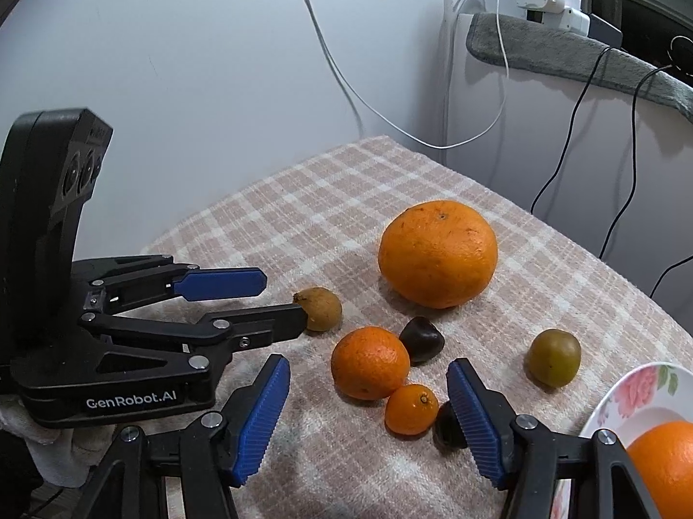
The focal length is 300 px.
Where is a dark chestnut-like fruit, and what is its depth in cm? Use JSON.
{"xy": [422, 340], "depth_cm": 15.7}
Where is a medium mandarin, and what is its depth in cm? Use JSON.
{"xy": [370, 363], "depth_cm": 13.4}
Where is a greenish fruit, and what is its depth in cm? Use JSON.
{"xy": [552, 357], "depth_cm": 13.4}
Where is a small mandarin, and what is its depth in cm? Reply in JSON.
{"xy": [410, 410], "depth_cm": 12.5}
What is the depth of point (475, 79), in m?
0.36
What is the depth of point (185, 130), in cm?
22.5
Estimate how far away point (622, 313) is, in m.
0.17
